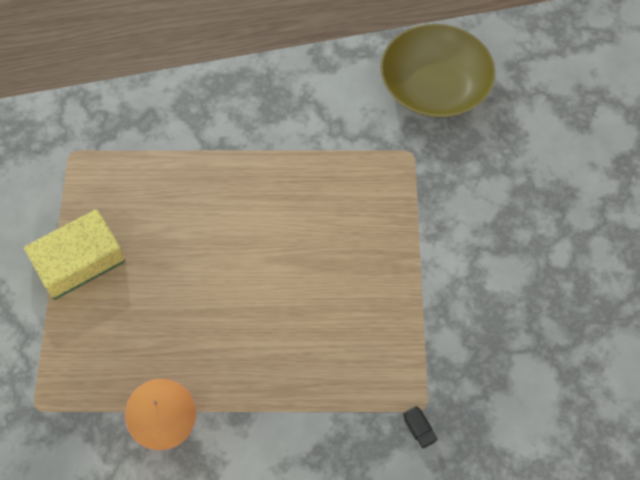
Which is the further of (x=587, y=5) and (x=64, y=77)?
(x=64, y=77)

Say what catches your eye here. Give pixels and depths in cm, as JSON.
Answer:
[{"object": "plug", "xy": [419, 427], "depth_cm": 104.1}]

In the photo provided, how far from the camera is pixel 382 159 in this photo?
1.216m

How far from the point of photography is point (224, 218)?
1.177 metres

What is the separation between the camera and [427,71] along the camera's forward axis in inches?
50.16

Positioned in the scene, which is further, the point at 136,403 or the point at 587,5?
the point at 587,5

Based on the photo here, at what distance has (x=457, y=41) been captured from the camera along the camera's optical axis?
127.5 centimetres

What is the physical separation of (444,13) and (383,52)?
3.692ft

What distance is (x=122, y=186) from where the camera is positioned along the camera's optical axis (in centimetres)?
119.7

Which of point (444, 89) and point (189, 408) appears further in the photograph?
point (444, 89)

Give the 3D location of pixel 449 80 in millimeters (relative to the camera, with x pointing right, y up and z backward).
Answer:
(167, 206, -1268)

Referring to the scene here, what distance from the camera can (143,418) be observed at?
99.7 cm

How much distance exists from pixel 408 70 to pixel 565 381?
450 mm

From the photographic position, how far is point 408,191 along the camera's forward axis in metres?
1.195

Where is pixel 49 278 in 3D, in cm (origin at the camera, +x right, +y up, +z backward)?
(-30.2, -4.3, -109.7)

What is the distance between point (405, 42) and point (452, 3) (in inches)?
44.06

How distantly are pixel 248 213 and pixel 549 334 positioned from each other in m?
0.379

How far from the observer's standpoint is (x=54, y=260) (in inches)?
43.60
